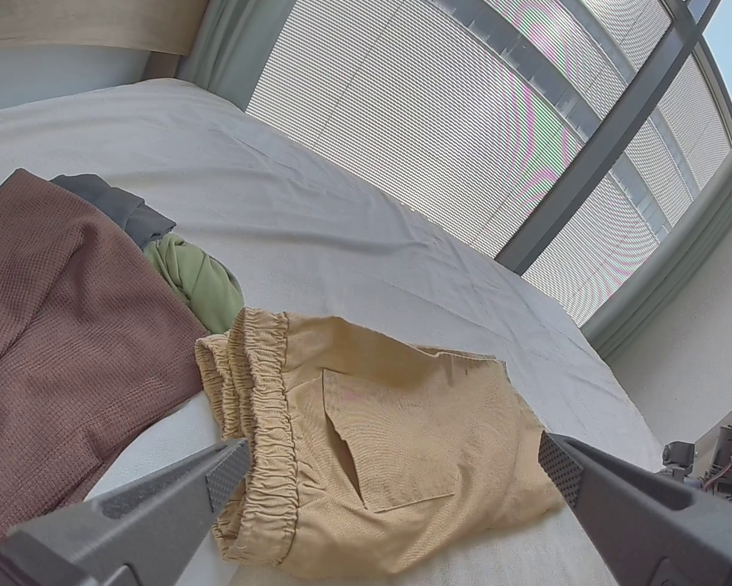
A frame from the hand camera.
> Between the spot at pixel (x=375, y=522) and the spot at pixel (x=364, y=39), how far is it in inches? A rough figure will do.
50 inches
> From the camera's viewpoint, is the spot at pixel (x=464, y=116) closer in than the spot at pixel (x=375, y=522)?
no
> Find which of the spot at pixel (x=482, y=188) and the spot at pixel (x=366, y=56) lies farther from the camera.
the spot at pixel (x=482, y=188)
